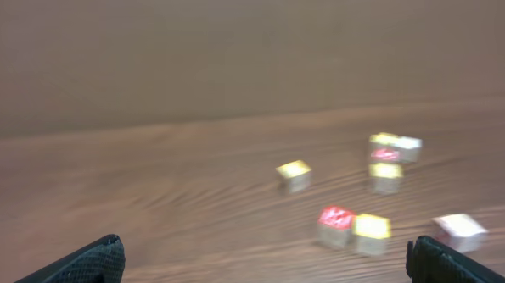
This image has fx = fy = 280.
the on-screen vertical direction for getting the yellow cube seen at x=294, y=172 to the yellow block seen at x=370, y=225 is down
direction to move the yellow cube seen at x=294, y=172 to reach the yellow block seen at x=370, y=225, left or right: right
